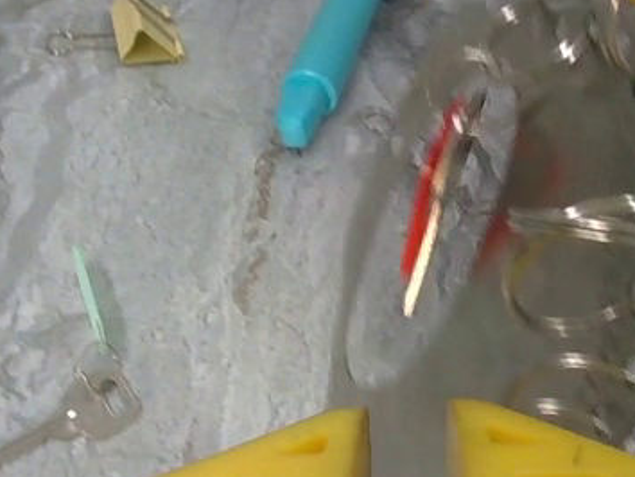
What is the true 3D distance from the silvery key near 78,415 to point 198,158 in millimetres? Answer: 140 mm
What is the true 3D distance from point 321,54 to point 110,397 in millimetres? Answer: 210 mm
What is the true 3D distance from point 295,88 to point 365,124 in millimetres? Answer: 49 mm
What is the true 3D distance from point 101,138 to point 243,275 in millimetres? Answer: 108 mm
Under 210 mm from the camera, point 321,54? (Y/N) Answer: N
How far back from the lens is the silvery key near 78,415 in millimetres? Answer: 263 mm
More than 600 mm between the camera and point 365,124? (Y/N) Answer: N
quick check: point 110,397 or point 243,275 closer to cam? Answer: point 110,397
